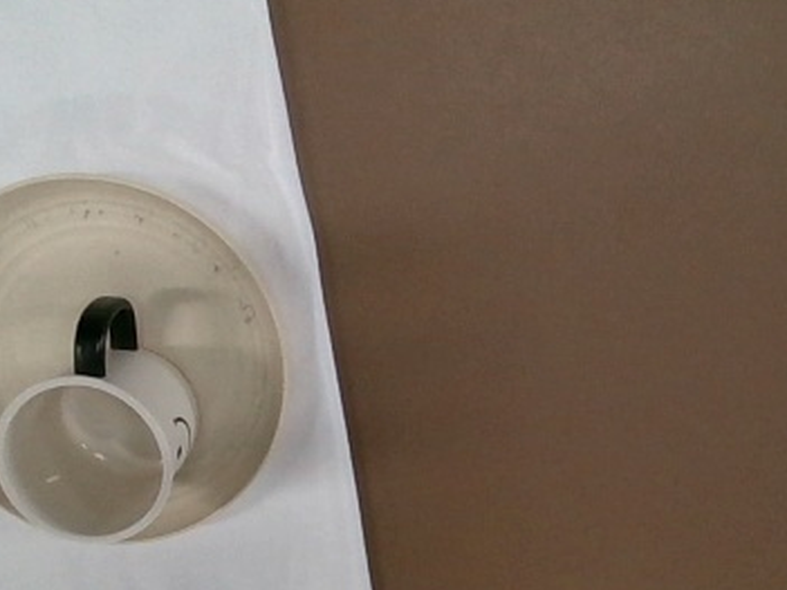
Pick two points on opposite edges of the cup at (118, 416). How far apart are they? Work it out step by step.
True size ≈ 11.7 cm
Endpoints: (34, 522), (164, 359)
Size in pixels = √((164 - 34)² + (522 - 359)²) = 208 px
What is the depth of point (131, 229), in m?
0.508
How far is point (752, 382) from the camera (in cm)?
54.2
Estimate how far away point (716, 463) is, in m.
0.558
